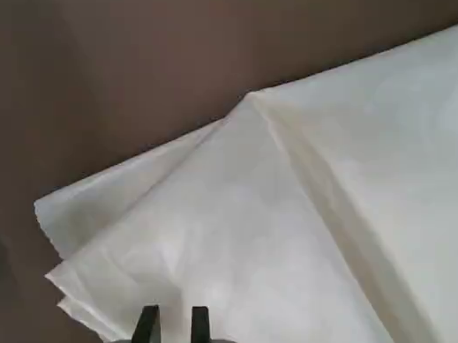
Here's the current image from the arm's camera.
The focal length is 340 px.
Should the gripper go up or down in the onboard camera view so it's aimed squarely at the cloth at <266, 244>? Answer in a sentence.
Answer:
As shown by the wrist cam, the gripper reaches the cloth at <266, 244> in aim by moving up.
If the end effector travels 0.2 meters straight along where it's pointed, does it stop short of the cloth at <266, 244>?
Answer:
No.
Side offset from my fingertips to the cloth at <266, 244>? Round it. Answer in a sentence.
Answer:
The off-center distance of the cloth at <266, 244> from the gripper centerline is 0.06 meters to the right.
